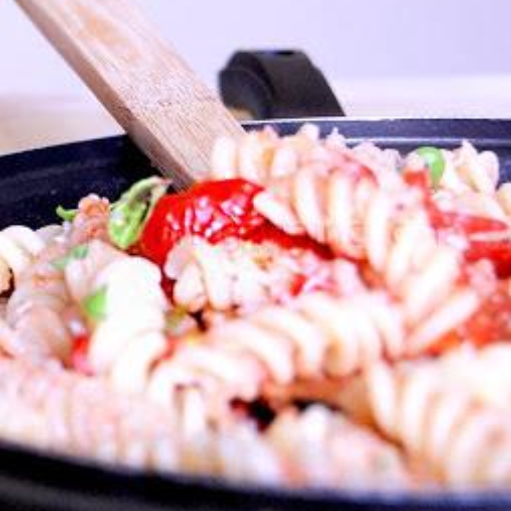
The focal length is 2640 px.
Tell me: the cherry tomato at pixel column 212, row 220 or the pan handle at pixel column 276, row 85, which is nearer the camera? the cherry tomato
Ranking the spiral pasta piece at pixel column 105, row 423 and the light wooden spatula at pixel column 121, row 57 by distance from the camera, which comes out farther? the light wooden spatula
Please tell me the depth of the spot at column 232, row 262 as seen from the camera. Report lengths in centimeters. 44.3 centimeters
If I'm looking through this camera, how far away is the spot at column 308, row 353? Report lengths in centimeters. 41.4 centimeters
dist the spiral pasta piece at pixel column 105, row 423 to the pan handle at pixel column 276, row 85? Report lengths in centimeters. 20.0 centimeters
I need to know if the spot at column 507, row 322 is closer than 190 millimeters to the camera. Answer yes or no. no
